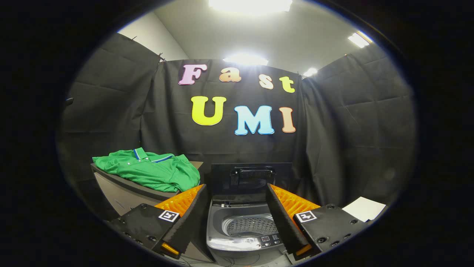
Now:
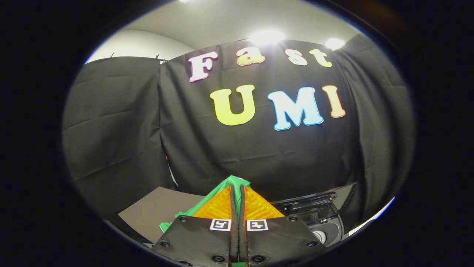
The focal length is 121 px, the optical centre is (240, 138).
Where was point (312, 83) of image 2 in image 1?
[271, 103]
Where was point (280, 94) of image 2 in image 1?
[244, 108]
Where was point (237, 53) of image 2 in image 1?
[222, 70]
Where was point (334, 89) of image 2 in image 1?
[289, 110]
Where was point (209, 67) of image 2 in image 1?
[197, 76]
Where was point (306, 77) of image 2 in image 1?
[268, 98]
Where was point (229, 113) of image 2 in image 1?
[202, 115]
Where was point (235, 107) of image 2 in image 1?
[208, 111]
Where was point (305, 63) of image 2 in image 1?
[271, 87]
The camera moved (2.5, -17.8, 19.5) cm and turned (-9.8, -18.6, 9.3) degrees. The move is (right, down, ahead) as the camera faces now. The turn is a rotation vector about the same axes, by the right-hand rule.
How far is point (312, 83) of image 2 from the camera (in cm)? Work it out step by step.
Match in image 1: (271, 103)
Lens distortion: too large to triangulate
Depth ≈ 73.4 cm
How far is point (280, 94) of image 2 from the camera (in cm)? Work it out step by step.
Match in image 1: (244, 108)
Lens distortion: too large to triangulate
Depth ≈ 77.6 cm
